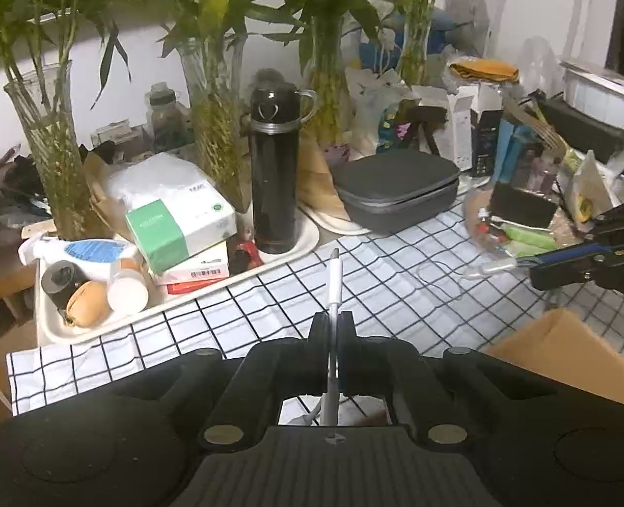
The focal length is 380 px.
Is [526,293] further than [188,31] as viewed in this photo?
Yes

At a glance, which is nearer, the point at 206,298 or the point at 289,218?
the point at 206,298

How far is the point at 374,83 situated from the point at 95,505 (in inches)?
33.84

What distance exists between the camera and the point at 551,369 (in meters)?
0.267

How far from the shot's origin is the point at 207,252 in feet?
1.667

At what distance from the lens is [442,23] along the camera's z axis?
1.085m

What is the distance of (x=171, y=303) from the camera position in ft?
1.513

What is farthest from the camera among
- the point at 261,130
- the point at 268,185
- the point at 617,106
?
the point at 617,106

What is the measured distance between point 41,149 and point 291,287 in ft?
1.373

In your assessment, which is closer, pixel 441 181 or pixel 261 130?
pixel 261 130

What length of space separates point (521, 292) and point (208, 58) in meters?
0.571

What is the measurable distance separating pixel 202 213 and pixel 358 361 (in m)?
0.419

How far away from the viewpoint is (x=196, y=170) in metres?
0.572

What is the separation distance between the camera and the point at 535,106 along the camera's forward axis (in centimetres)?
67.7

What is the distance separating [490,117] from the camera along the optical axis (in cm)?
65.5

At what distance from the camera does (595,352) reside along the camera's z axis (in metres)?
0.226

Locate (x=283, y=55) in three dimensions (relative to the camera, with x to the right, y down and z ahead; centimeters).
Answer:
(-9.1, -59.0, 101.8)

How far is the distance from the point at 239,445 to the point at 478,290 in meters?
0.515

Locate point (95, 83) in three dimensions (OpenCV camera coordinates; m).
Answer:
(-0.605, -0.455, 0.837)

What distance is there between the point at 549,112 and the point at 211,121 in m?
0.692

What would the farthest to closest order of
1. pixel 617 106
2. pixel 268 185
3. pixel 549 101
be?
pixel 549 101 > pixel 617 106 > pixel 268 185

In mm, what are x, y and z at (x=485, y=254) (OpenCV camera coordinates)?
(281, 3, 567)

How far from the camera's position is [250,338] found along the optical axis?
444 millimetres
